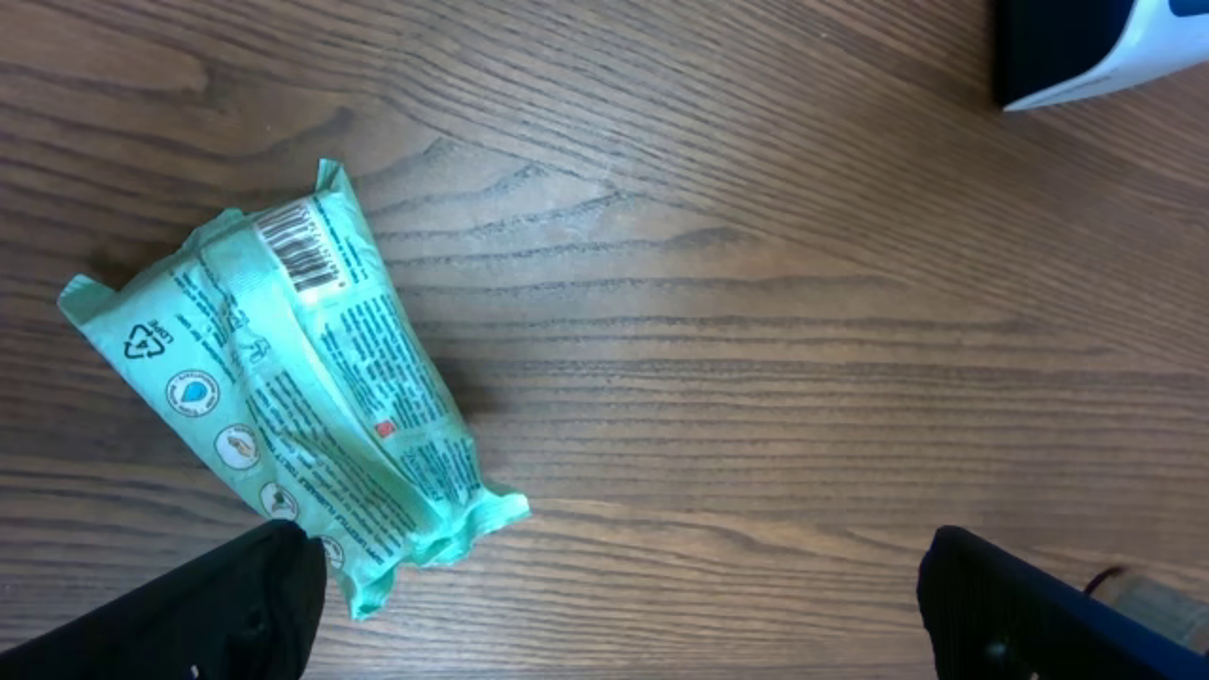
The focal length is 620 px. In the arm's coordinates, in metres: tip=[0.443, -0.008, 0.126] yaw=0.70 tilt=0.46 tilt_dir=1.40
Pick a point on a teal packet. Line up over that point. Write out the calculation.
Teal packet: pixel (254, 333)
Going straight down, the gripper lands at: (469, 377)
Offset right in the picture ≈ -0.062 m
Offset up in the picture ≈ 0.023 m
Picture right, in the arm's axes = (cos(yaw), sin(yaw)) = (cos(0.70), sin(0.70)) = (0.765, 0.644)
Picture up, in the arm's axes = (-sin(yaw), cos(yaw)) = (-0.644, 0.765)
Move = offset right · picture right + offset up · picture up = -0.062 · (0.765, 0.644) + 0.023 · (-0.644, 0.765) = (-0.062, -0.022) m
New position = tip + move = (0.443, -0.008) + (-0.062, -0.022) = (0.381, -0.030) m
Length of the move = √((-0.062)² + (-0.022)²) = 0.066 m
Lined up to begin with (within 0.02 m)? 0.066 ≥ 0.02, so no
